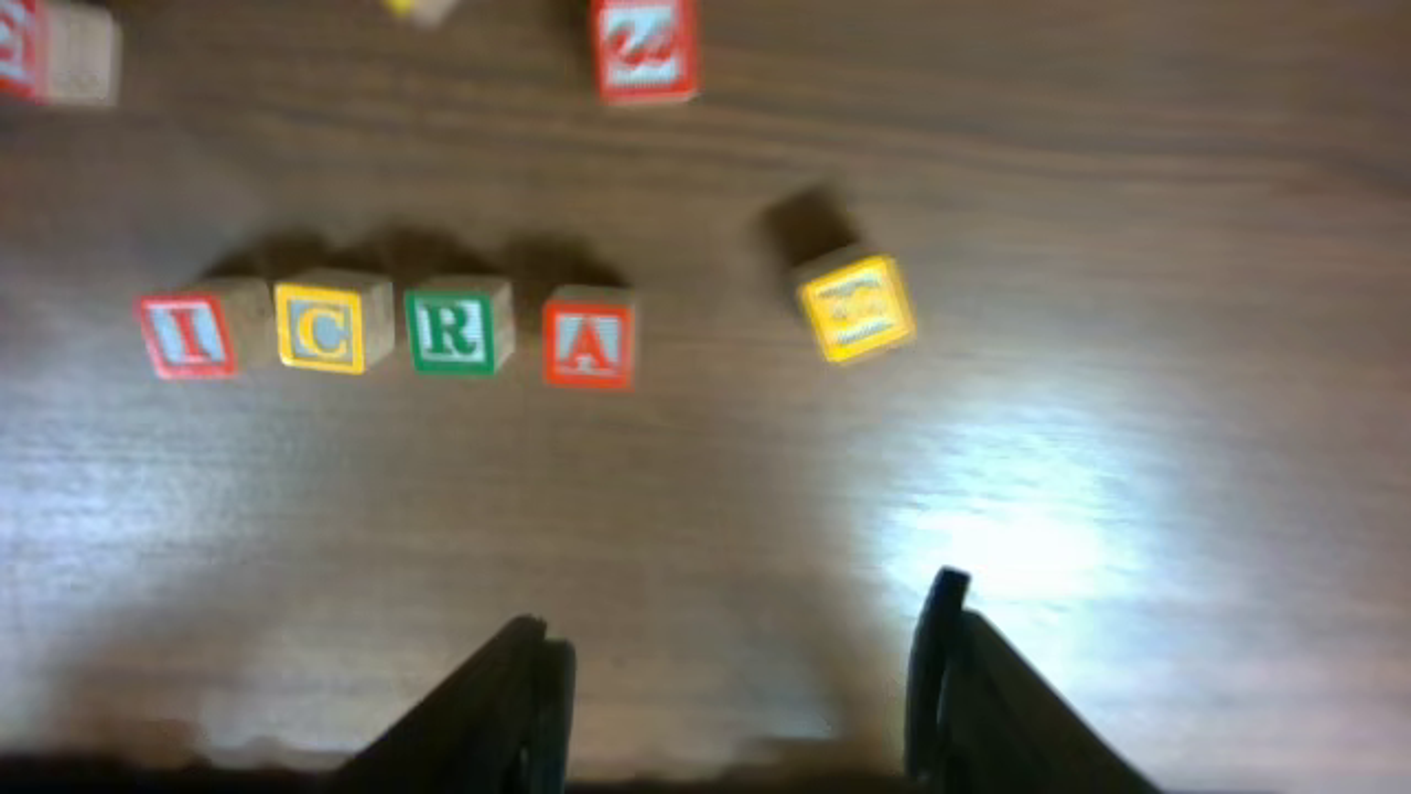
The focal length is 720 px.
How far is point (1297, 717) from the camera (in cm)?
36.5
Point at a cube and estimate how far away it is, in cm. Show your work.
Location: (208, 320)
Edge pixels: (198, 284), (222, 378)
Apparent span = √((222 - 198)² + (378 - 284)²) = 97 px
True span ≈ 3.5 cm
Depth = focal length · true span / apparent span = 720 · 3.5 / 97 = 26.0 cm
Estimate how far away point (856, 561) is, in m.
0.33
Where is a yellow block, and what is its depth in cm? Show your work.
Location: (854, 296)
Edge pixels: (811, 325), (905, 293)
Apparent span = √((905 - 811)² + (325 - 293)²) = 99 px
True span ≈ 3.4 cm
Depth = focal length · true span / apparent span = 720 · 3.4 / 99 = 24.7 cm
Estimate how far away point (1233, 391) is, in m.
0.30
